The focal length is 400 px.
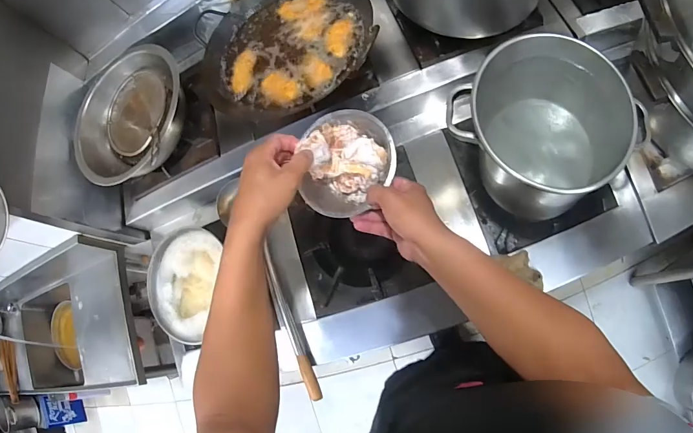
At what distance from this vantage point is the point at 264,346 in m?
0.44

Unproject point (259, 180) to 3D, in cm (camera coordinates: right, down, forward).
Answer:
(-10.4, -4.3, 46.8)

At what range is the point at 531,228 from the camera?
2.473ft

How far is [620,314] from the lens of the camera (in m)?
1.20

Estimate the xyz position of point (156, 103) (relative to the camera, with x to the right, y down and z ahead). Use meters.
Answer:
(-0.459, -0.265, 0.855)

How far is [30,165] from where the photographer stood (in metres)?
0.69

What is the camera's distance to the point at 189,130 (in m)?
1.01

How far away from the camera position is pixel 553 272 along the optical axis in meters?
0.71

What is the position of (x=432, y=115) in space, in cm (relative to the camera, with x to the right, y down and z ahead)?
(19.2, -22.6, 86.0)

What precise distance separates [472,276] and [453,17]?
0.55 metres

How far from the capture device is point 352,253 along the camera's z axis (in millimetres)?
878

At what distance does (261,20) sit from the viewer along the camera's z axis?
2.739 feet

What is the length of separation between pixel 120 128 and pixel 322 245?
0.59 metres

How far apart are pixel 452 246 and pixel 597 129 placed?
37.7cm

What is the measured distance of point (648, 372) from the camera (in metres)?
1.14

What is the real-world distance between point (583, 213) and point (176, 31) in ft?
3.52

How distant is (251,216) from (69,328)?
133.7 cm

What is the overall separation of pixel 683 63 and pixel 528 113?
335 millimetres
